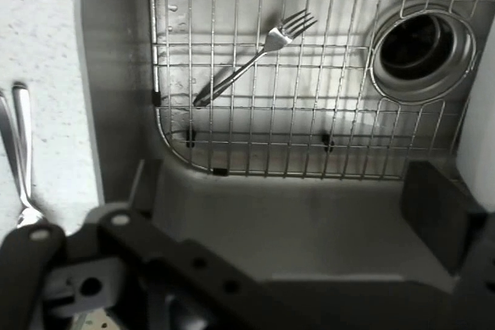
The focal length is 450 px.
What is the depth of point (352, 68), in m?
0.568
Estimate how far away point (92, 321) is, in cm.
39.9
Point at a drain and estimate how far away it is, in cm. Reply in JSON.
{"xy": [422, 55], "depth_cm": 58.9}
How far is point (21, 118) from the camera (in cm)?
34.3
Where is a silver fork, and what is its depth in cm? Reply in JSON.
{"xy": [300, 20], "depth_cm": 50.9}
